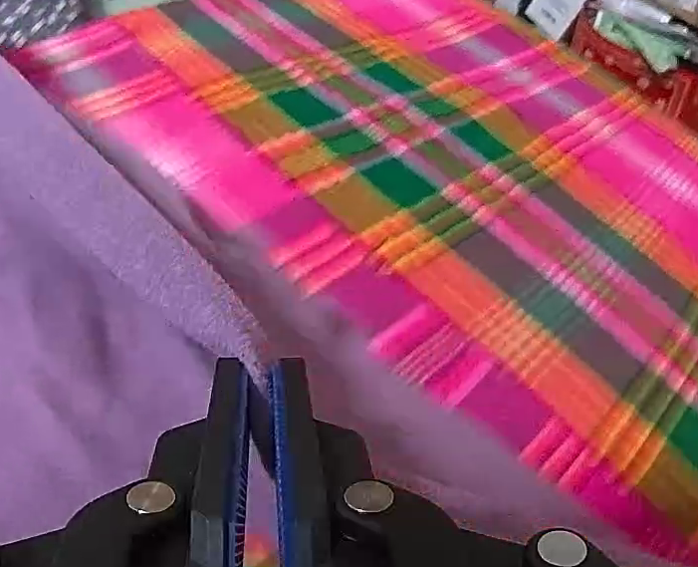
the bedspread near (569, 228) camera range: 0.327 meters.
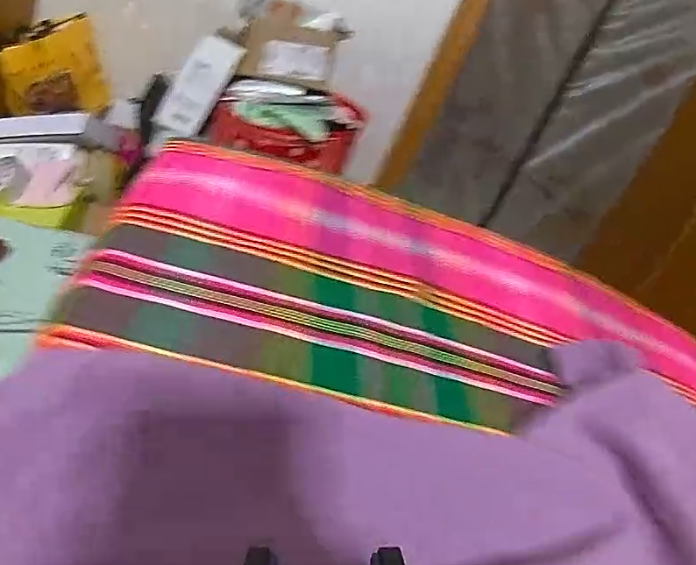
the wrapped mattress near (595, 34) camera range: 1.395 meters.
